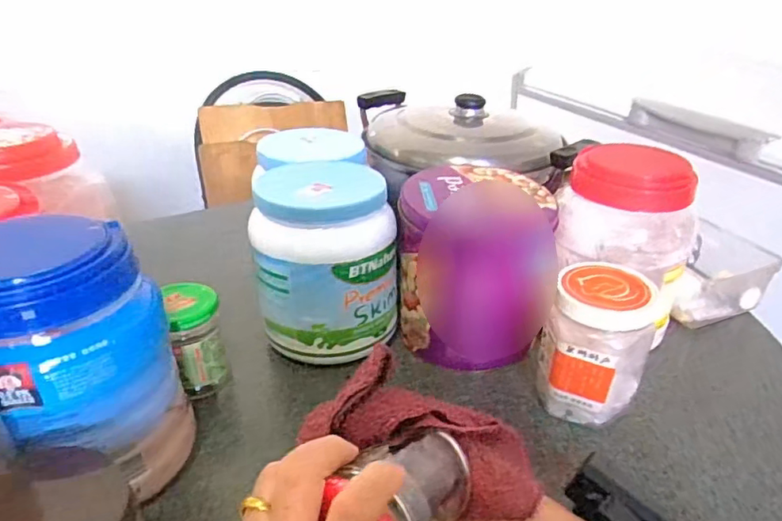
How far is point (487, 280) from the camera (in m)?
0.521
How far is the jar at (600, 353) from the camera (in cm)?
51.0
